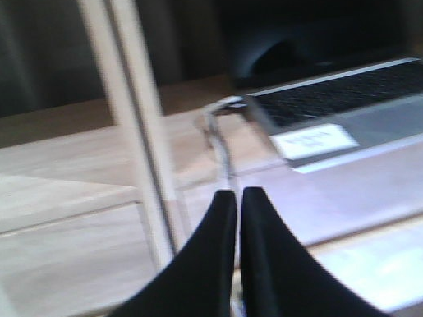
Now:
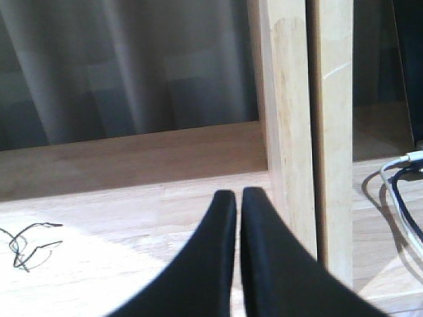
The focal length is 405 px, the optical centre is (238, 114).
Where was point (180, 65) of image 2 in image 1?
[66, 54]
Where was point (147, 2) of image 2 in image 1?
[32, 5]
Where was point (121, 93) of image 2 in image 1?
[16, 81]
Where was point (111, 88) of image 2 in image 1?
[7, 77]
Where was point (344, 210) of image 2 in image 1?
[148, 111]
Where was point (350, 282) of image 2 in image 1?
[162, 158]
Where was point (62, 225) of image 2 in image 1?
out of view
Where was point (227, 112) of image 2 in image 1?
hidden
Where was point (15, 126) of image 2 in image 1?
out of view
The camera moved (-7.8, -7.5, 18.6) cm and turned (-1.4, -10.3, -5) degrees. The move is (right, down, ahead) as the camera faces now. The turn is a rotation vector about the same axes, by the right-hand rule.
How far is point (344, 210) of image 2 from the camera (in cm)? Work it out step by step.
Same point in image 1: (148, 111)
Lens distortion: small
With the camera's turn undone = (148, 111) rotated by (1.4, 10.3, 5) degrees = (223, 97)
Disparity in x = 223 - 344 = -121 px
Pixels from centre = 223 - 238 = -15 px
Depth = (focal length * move right - pixels from centre * move ahead) / disparity = (405 * (-7.8) - (-15) * 18.6) / (-121) = (-3159 - (-279)) / (-121) = -2880 / (-121) = 23.8 cm
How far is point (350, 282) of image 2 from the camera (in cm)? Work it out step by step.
Same point in image 1: (162, 158)
Lens distortion: small
With the camera's turn undone = (162, 158) rotated by (1.4, 10.3, 5) degrees = (233, 144)
Disparity in y = 144 - 282 = -138 px
Pixels from centre = 144 - 114 = 30 px
Depth = (focal length * move down - pixels from centre * move ahead) / disparity = (405 * (-7.5) - 30 * 18.6) / (-138) = (-3037.5 - 558) / (-138) = -3595.5 / (-138) = 26.1 cm
